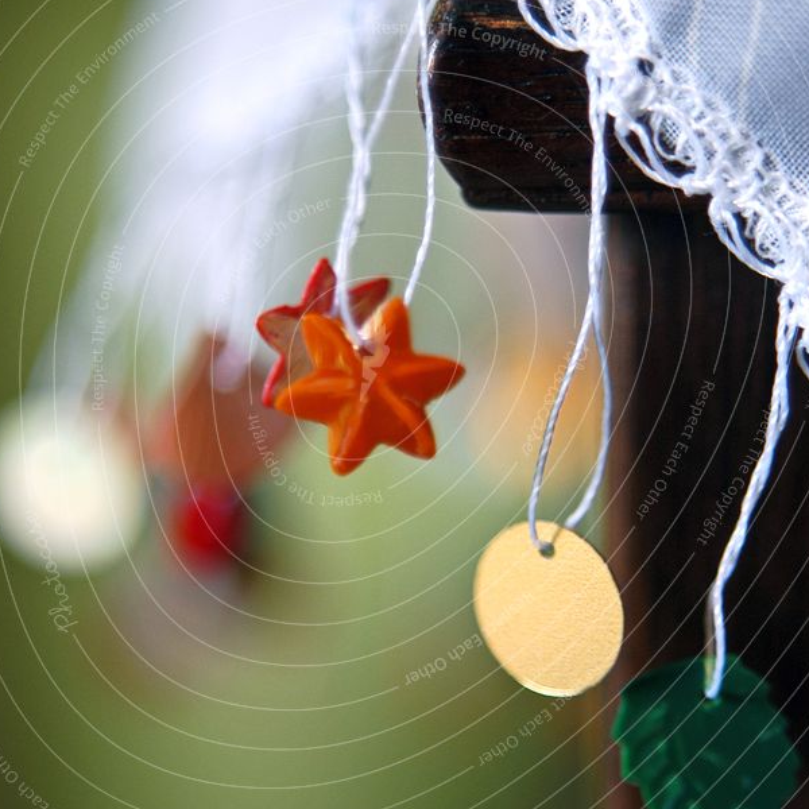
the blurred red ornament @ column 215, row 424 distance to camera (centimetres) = 25
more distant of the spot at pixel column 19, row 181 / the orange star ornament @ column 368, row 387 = spot at pixel column 19, row 181
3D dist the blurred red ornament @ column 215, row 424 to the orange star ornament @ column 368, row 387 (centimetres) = 5
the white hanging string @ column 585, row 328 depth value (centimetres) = 20
